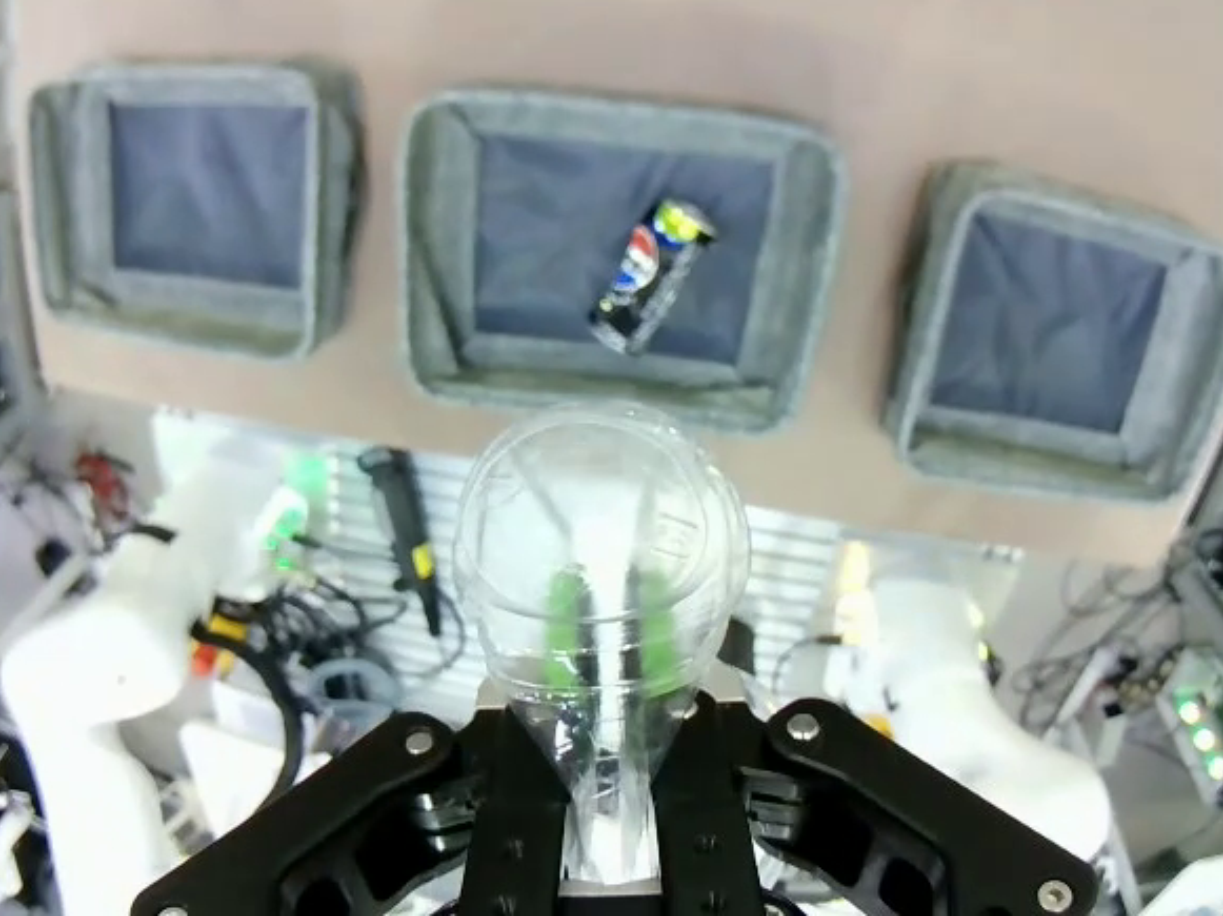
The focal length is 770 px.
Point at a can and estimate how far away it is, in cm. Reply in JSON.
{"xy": [670, 236], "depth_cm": 50.8}
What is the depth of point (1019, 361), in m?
0.552
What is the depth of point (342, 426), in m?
0.672
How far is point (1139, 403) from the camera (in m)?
0.543
